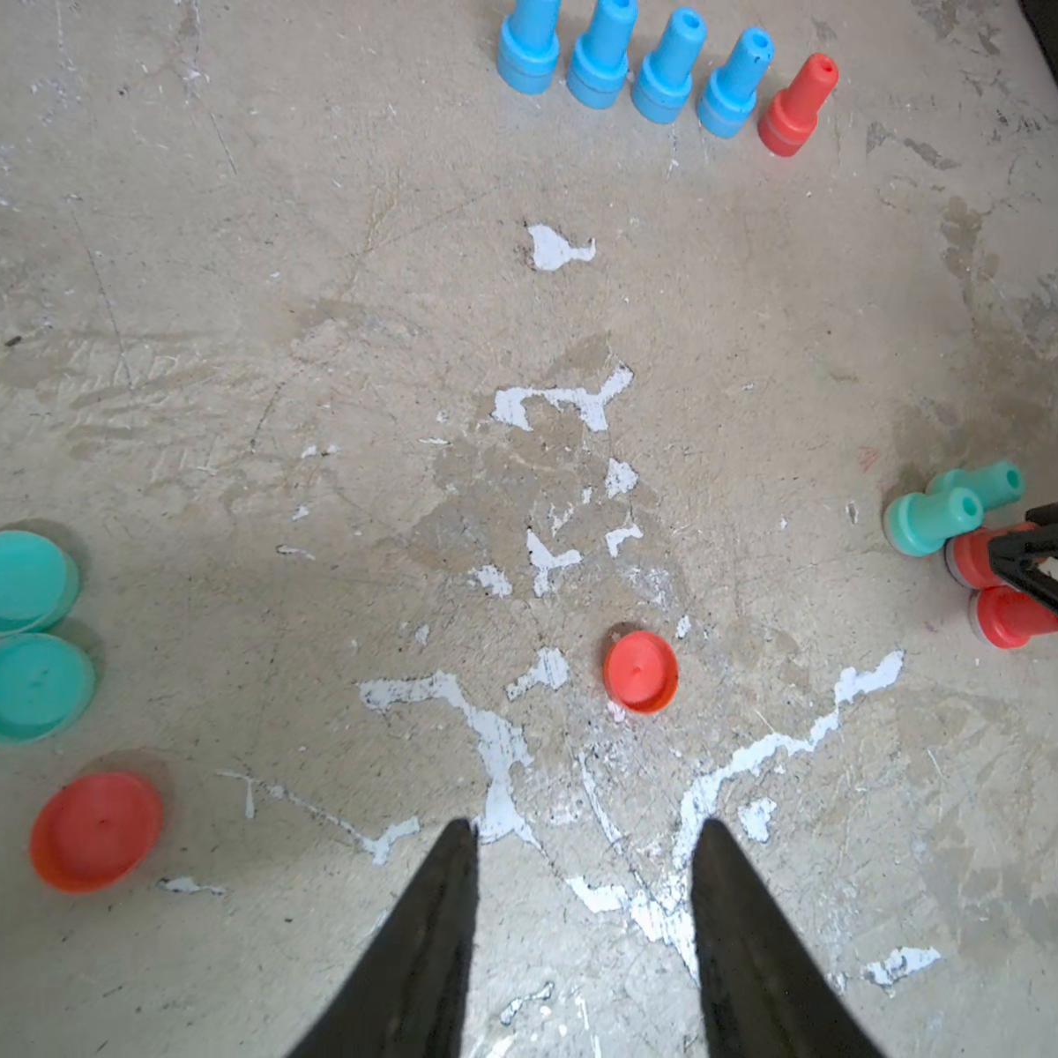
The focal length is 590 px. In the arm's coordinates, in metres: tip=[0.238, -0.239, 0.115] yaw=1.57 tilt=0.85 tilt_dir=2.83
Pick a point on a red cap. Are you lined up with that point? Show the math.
Red cap: pixel (788, 119)
Spot straight below the gripper: (484, 796)
Offset right in the picture ~ 0.133 m
Offset up in the picture ~ 0.291 m
Picture right, in the arm's axes = (cos(yaw), sin(yaw)) = (cos(1.57), sin(1.57)) = (0.001, 1.000)
Picture up, in the arm's axes = (-sin(yaw), cos(yaw)) = (-1.000, 0.001)
Move = offset right * picture right + offset up * picture up = 0.133 * (0.001, 1.000) + 0.291 * (-1.000, 0.001) = (-0.291, 0.133) m
Target = tip + move = (0.238, -0.239) + (-0.291, 0.133) = (-0.053, -0.106) m
Distance to move = sqrt((-0.291)**2 + 0.133**2) = 0.320 m
Lined up (within 0.02 m)? 0.320 >= 0.02, so no
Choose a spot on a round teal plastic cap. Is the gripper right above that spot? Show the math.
Round teal plastic cap: pixel (25, 692)
Spot straight below the gripper: (484, 796)
Offset right in the picture ~ -0.123 m
Offset up in the picture ~ 0.028 m
Picture right, in the arm's axes = (cos(yaw), sin(yaw)) = (cos(1.57), sin(1.57)) = (0.001, 1.000)
Picture up, in the arm's axes = (-sin(yaw), cos(yaw)) = (-1.000, 0.001)
Move = offset right * picture right + offset up * picture up = -0.123 * (0.001, 1.000) + 0.028 * (-1.000, 0.001) = (-0.028, -0.123) m
Target = tip + move = (0.238, -0.239) + (-0.028, -0.123) = (0.210, -0.362) m
Distance to move = sqrt((-0.028)**2 + (-0.123)**2) = 0.126 m
Lined up (within 0.02 m)? 0.126 >= 0.02, so no
